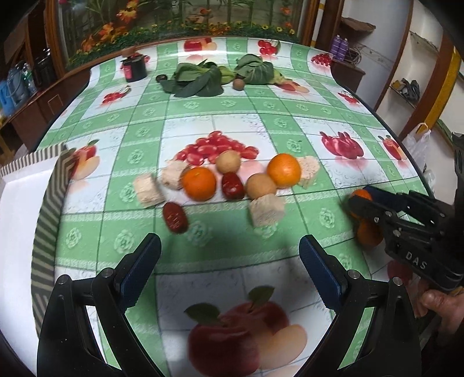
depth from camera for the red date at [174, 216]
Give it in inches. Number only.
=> 5.4
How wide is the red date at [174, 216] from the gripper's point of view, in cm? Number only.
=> 1.8
